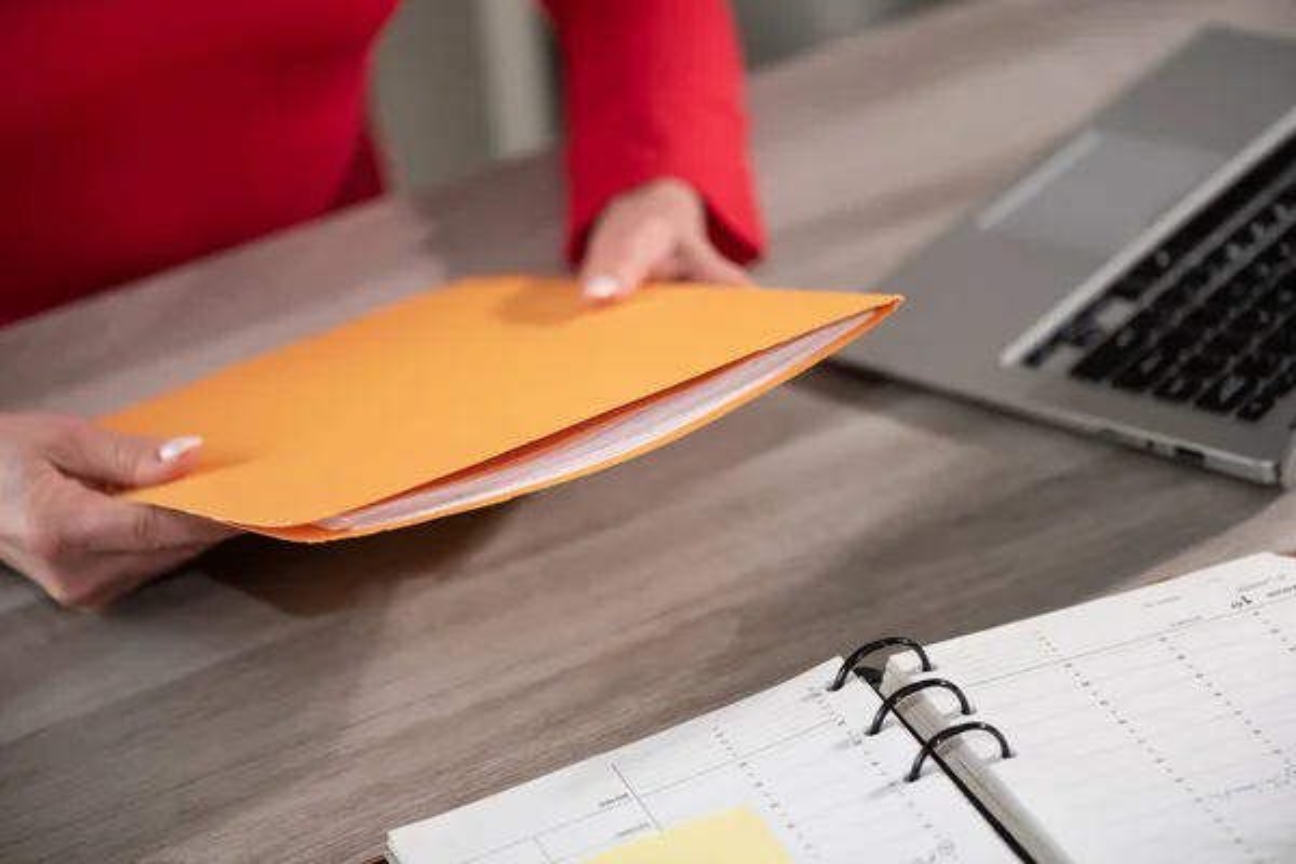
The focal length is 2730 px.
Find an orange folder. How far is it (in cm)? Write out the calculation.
Pixel: (478, 400)
Edge pixels: (135, 491), (893, 309)
Apparent size = √((893 − 135)² + (491 − 309)²) = 780 px
Actual size ≈ 27.6 cm
Distance = focal length × actual size ÷ apparent size = 2730 × 27.6 ÷ 780 = 96.6 cm
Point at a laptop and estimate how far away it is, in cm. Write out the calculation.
Pixel: (1135, 271)
Edge pixels: (979, 400), (1294, 132)
Apparent size = √((1294 − 979)² + (400 − 132)²) = 414 px
Actual size ≈ 16.3 cm
Distance = focal length × actual size ÷ apparent size = 2730 × 16.3 ÷ 414 = 107.5 cm
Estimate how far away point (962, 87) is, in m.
1.277
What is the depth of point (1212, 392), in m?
0.994
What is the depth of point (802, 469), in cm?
102.3
